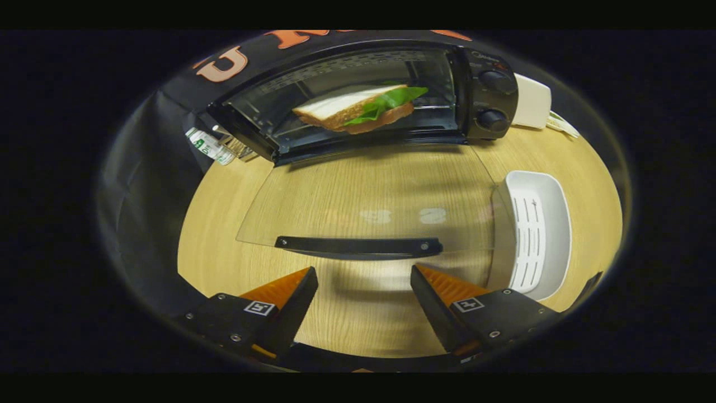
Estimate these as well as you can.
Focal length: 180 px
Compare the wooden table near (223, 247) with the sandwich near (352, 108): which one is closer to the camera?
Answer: The closer one is the sandwich.
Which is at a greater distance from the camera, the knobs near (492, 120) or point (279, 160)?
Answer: Point (279, 160) is deeper.
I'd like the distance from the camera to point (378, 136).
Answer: Estimated at 0.223 m.
